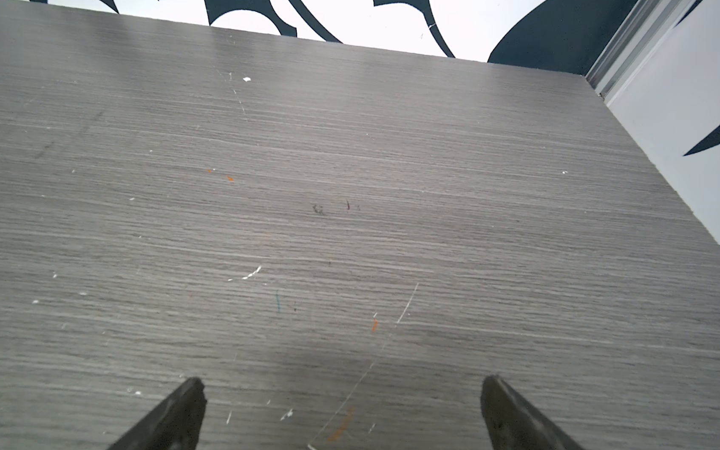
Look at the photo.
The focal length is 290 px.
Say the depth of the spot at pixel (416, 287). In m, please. approx. 0.17m
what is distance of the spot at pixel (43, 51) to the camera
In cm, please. approx. 28cm
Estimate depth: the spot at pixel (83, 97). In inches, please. approx. 10in
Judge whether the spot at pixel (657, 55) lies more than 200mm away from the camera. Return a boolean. true
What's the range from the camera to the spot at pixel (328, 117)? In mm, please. approx. 269mm
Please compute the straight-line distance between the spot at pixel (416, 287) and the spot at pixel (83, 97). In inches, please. approx. 13in
